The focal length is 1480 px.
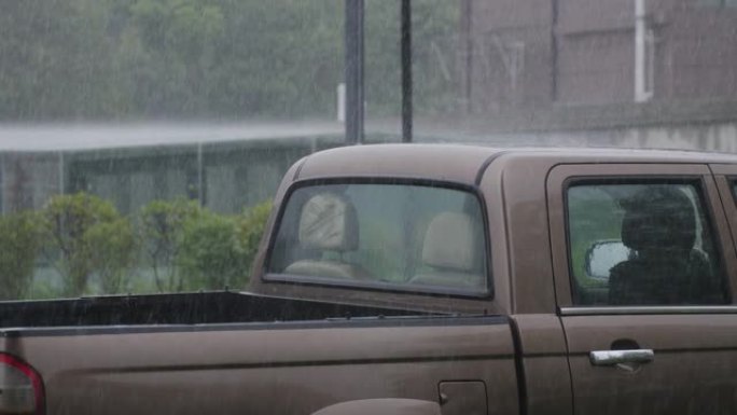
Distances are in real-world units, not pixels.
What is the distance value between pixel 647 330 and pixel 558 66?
3385 cm

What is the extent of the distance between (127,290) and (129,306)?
13379 millimetres

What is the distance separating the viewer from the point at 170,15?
43.3 m

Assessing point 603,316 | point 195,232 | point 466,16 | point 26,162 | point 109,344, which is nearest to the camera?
point 109,344

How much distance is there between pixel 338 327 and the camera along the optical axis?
4.37 metres

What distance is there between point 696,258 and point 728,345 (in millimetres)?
386

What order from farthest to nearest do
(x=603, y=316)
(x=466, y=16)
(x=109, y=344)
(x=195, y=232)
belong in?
(x=466, y=16), (x=195, y=232), (x=603, y=316), (x=109, y=344)

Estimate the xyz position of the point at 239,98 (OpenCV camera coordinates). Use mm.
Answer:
(-3888, -3286, 44688)

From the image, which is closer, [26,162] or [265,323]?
[265,323]

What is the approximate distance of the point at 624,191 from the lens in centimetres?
526

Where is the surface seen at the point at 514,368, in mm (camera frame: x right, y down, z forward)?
(453, 498, 4594)

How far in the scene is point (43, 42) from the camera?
40.5m

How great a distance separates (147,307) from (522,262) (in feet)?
5.65

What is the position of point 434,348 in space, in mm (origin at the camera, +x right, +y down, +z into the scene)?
(200, 427, 4477)

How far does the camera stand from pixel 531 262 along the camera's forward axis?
4.86m

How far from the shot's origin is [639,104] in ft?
100

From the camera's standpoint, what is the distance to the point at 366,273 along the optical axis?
566cm

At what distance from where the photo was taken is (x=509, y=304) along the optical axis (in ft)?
15.7

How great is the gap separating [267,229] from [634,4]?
31.6m

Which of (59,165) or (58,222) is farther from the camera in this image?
(59,165)

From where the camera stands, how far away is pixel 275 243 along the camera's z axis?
6.04 metres

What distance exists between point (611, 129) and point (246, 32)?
67.0 ft

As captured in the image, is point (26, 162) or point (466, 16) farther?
point (466, 16)
